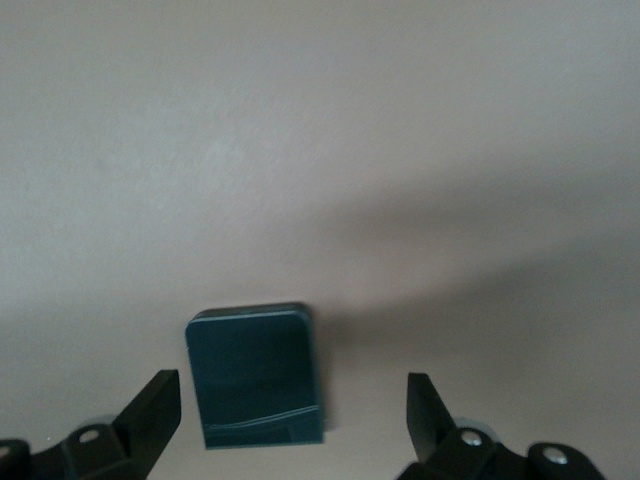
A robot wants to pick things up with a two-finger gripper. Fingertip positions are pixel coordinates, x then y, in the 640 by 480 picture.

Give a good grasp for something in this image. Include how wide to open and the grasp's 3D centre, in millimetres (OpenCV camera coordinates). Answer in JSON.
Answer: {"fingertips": [[189, 376], [334, 366]], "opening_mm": 90, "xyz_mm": [-38, 79, 233]}

